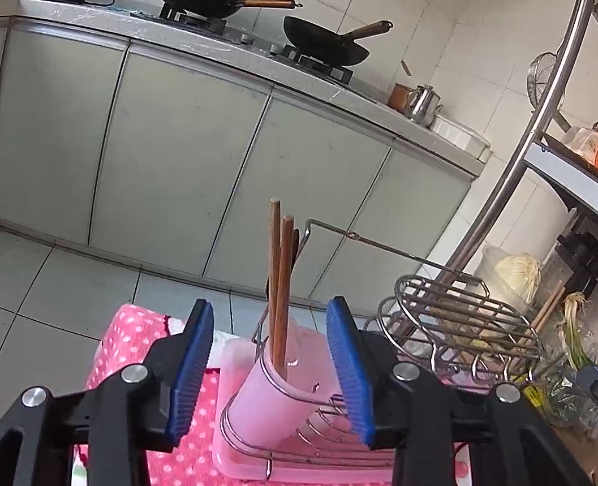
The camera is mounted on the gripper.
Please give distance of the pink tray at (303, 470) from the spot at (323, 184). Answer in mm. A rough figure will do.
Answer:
834
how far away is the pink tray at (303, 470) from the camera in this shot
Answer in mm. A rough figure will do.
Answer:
283
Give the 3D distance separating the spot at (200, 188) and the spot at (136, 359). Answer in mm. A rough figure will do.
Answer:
691
